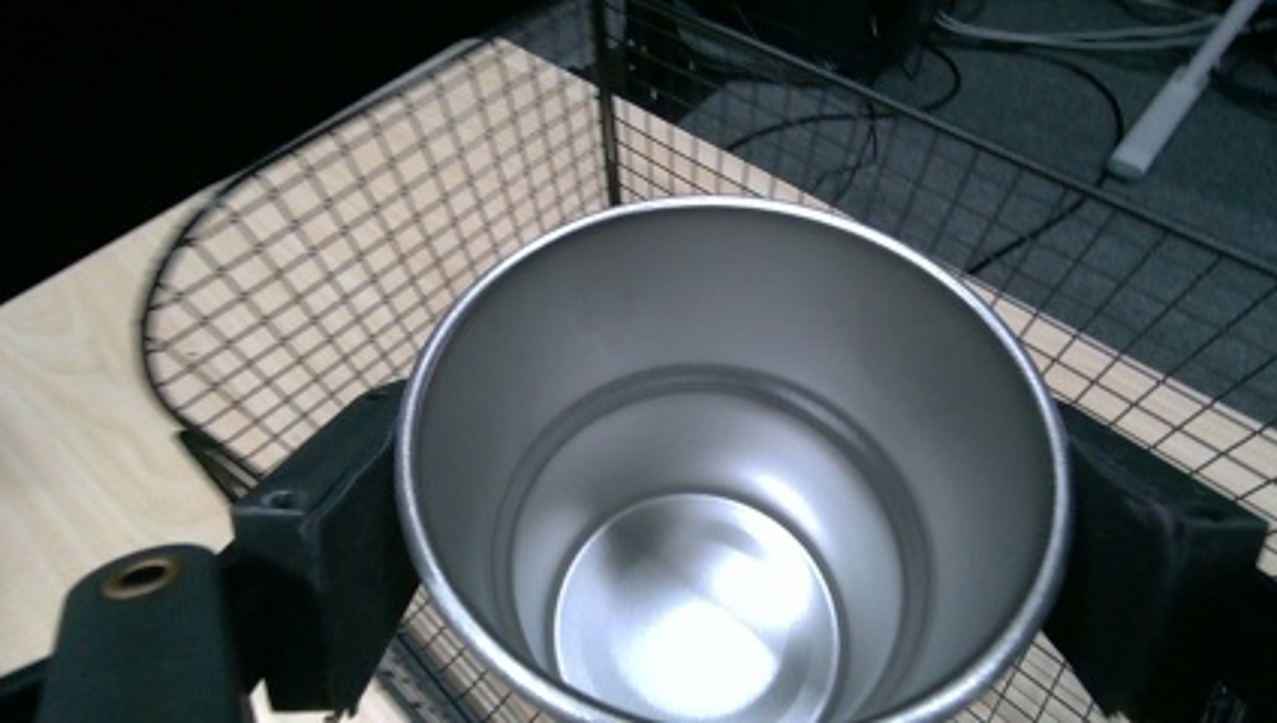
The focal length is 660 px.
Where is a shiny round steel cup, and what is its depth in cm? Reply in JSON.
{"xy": [733, 480], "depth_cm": 11.7}
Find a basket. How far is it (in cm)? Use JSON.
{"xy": [537, 158], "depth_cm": 43.4}
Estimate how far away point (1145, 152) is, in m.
1.151
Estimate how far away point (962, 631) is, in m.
0.070
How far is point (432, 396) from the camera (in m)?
0.074
